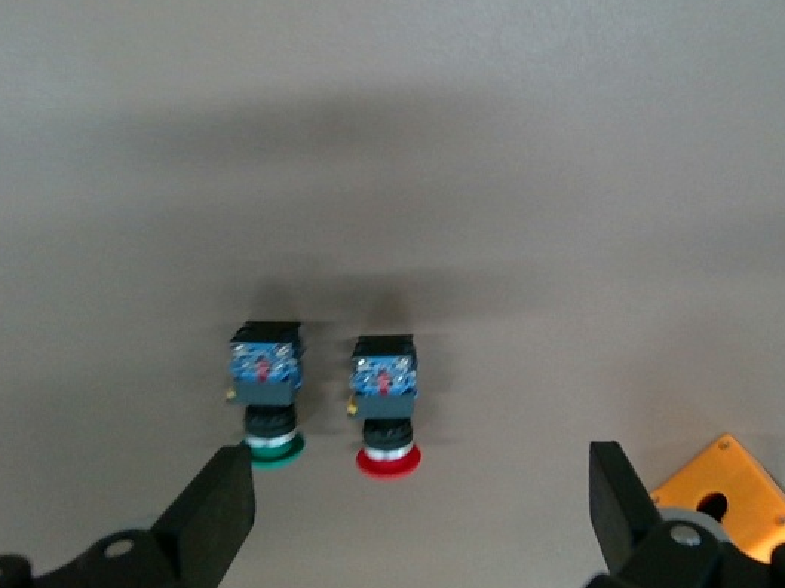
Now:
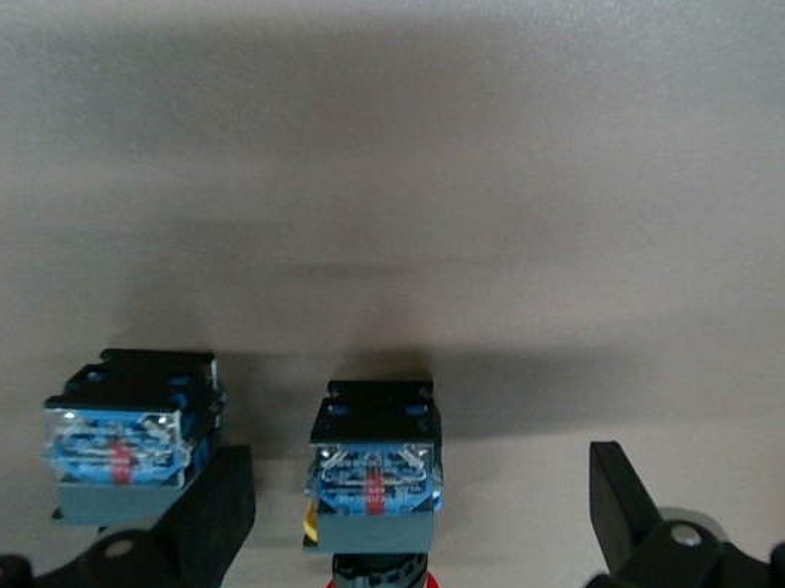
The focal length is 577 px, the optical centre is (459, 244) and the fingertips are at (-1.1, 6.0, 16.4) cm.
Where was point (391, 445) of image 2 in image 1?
[391, 357]
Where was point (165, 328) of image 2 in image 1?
[277, 309]
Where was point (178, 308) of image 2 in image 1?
[283, 298]
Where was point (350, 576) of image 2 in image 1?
[372, 430]
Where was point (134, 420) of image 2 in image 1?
[270, 347]
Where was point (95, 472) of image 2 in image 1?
[250, 375]
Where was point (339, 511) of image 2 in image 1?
[366, 394]
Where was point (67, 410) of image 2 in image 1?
[239, 343]
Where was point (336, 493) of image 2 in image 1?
[364, 384]
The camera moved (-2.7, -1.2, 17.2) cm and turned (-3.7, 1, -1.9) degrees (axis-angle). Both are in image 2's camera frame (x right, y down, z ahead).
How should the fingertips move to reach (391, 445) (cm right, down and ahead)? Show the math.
Same point in image 1: (391, 357)
Lens distortion: small
Without the rotation = (391, 357) rotated by (3.7, -1, 1.9) degrees = (378, 317)
Parallax in y = 317 − 445 = -128 px
Pixels from centre = 317 − 244 = 73 px
Depth = (focal length × move down − pixels from centre × move ahead) ÷ parallax = (577 × (-1.2) − 73 × 17.2) ÷ (-128) = (-692.4 − 1255.6) ÷ (-128) = -1948 ÷ (-128) = 15.2 cm
Right of the camera = (x − centre x) × depth ÷ focal length = (391 − 459) × 15.2 ÷ 577 = -1.8 cm
Down from the camera = (y − centre y) × depth ÷ focal length = (445 − 244) × 15.2 ÷ 577 = 5.3 cm
From the fingertips = (right, down, depth) − fingertips = (-1.8, 5.3, 15.2) − (-1.1, 6.0, 16.4) = (-0.7, -0.7, -1.2) cm
Would closing now pinch that exact spot? yes
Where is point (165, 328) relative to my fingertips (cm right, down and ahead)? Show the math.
Same point in image 1: (277, 309)
Lens distortion: small
Without the rotation = (277, 309) rotated by (3.7, -1, 1.9) degrees = (265, 266)
Parallax in x = 265 − 165 = 100 px
Pixels from centre = 265 − 459 = -194 px
Depth = (focal length × move right − pixels from centre × move ahead) ÷ parallax = (577 × (-2.7) − (-194) × 17.2) ÷ 100 = (-1557.9 − (-3336.8)) ÷ 100 = 1778.9 ÷ 100 = 17.8 cm
Right of the camera = (x − centre x) × depth ÷ focal length = (165 − 459) × 17.8 ÷ 577 = -9.1 cm
Down from the camera = (y − centre y) × depth ÷ focal length = (328 − 244) × 17.8 ÷ 577 = 2.6 cm
From the fingertips = (right, down, depth) − fingertips = (-9.1, 2.6, 17.8) − (-1.1, 6.0, 16.4) = (-8.0, -3.4, 1.4) cm
Would closing now pinch that exact spot? no
